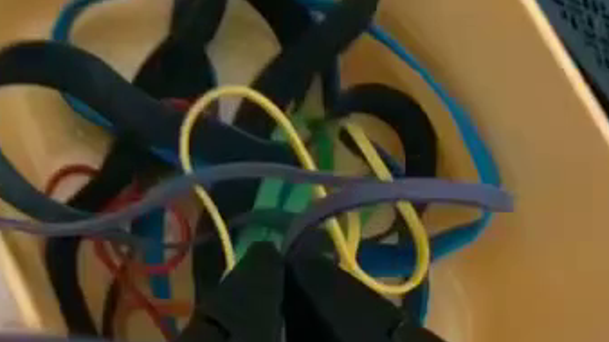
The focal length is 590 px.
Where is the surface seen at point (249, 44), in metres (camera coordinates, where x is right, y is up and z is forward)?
(-0.020, 0.045, 0.207)

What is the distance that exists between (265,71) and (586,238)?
3.69 inches

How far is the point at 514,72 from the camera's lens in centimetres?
15.7

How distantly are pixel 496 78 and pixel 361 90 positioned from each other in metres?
0.04

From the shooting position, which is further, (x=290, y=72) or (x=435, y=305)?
(x=435, y=305)

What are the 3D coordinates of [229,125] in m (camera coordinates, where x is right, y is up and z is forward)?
(-0.021, 0.013, 0.160)

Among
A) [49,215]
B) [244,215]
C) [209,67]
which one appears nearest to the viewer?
[49,215]

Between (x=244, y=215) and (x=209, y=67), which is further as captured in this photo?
(x=209, y=67)

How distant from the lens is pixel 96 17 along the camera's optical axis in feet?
0.63

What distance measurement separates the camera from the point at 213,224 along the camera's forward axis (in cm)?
15.8

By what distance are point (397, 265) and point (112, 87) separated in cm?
9.6

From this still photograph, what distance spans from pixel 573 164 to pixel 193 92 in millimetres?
105

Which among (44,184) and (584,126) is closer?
(584,126)

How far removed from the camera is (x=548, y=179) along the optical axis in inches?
6.32

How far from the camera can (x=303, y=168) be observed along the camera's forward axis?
0.17m

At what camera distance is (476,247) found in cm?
18.6

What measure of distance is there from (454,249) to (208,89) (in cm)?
8.9

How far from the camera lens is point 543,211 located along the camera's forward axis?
0.16 meters

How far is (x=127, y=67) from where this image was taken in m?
0.20

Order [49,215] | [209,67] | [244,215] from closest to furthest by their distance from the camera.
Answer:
[49,215]
[244,215]
[209,67]

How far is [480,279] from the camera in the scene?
18.8cm

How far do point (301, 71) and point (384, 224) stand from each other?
53mm

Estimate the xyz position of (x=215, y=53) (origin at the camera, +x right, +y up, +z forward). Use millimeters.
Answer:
(-32, 41, 202)
